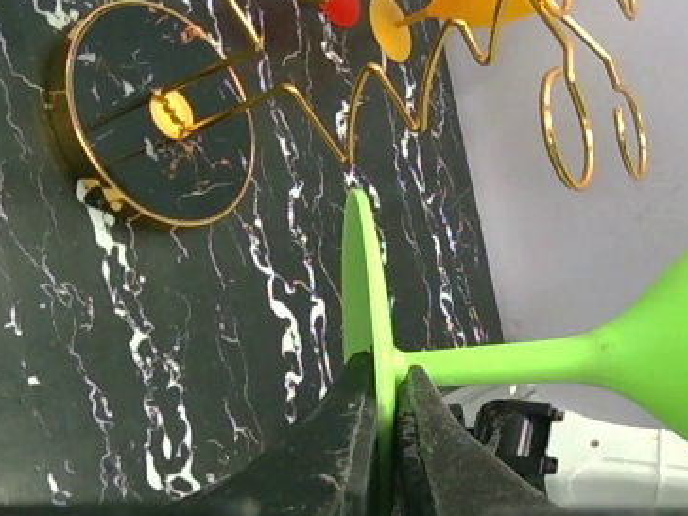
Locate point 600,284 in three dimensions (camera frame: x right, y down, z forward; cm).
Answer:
(29.9, 3.1, 84.4)

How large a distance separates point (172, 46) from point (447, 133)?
41.7cm

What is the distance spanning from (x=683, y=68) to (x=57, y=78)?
624 millimetres

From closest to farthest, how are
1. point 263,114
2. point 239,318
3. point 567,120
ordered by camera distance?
point 239,318
point 263,114
point 567,120

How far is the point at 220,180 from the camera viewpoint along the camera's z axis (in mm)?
537

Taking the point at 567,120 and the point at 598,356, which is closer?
the point at 598,356

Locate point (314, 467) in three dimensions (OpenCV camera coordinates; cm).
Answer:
(-0.3, 2.5, 8.9)

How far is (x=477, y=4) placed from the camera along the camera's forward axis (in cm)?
70.7

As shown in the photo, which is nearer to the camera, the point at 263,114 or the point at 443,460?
the point at 443,460

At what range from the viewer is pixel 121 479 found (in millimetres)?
453

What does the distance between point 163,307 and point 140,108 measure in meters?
0.130

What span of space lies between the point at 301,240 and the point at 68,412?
0.249 metres

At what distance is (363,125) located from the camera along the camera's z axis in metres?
0.730

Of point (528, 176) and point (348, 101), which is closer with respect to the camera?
point (348, 101)

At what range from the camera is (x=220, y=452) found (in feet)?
1.696

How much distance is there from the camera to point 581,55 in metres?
0.835

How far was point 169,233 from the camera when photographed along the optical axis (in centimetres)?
51.7

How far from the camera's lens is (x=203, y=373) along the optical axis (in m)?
0.517

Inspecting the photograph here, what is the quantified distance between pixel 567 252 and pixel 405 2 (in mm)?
343

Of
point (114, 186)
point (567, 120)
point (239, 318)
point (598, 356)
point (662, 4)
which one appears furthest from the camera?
point (567, 120)

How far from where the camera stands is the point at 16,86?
1.470 ft

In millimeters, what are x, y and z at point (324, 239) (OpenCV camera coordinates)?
(-16, -16, 649)

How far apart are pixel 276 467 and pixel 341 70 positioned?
660 mm
